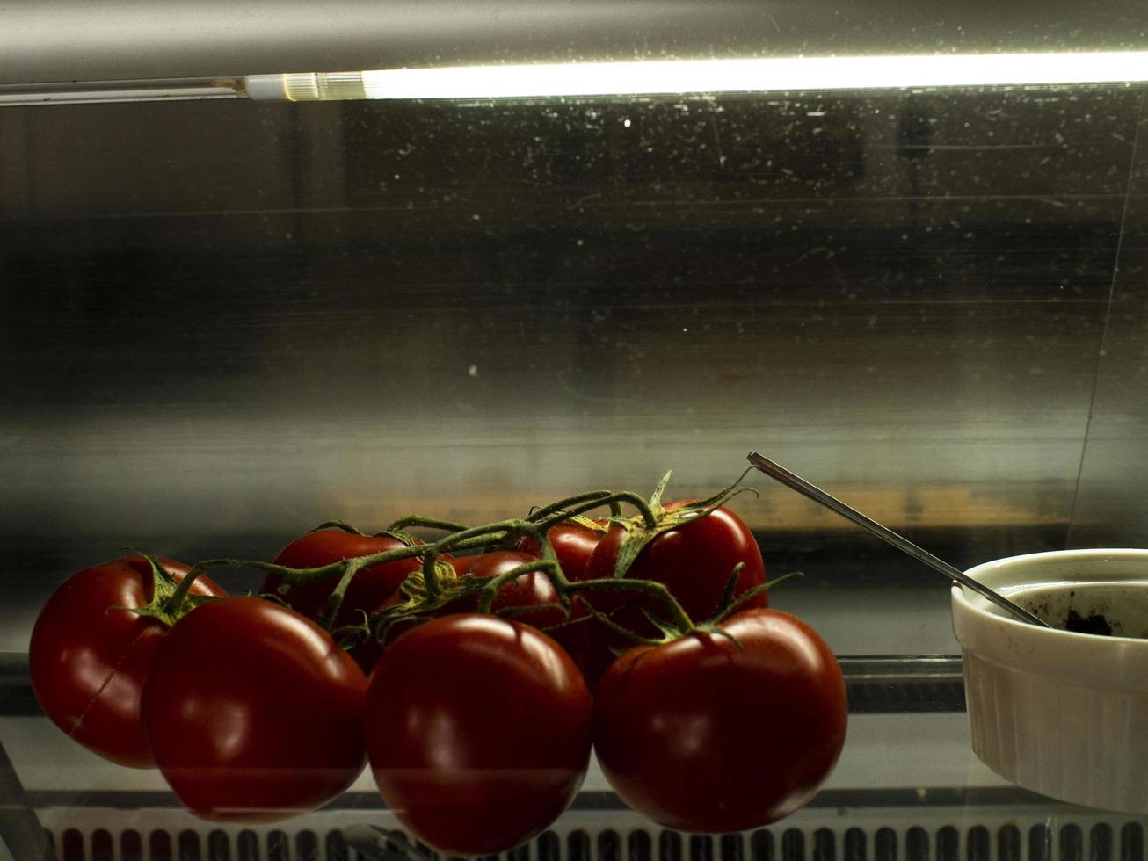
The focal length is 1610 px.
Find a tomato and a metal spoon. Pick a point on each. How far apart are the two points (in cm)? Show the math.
Tomato: at (722, 723), depth ≈ 42.0 cm
Metal spoon: at (889, 536), depth ≈ 50.7 cm
Offset in the image plane ≈ 7.4 cm
Depth offset = 50.7 − 42.0 = 8.7 cm
Straight-line distance = √(offset in the image plane² + depth offset²) = √(7.4² + 8.7²) = 11.4 cm
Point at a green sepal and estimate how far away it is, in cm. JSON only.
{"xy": [165, 596], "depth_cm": 49.1}
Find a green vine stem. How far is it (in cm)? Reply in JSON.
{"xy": [466, 545], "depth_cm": 49.1}
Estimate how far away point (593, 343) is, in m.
0.60
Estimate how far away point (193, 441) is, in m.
0.62
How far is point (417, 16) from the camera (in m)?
0.53
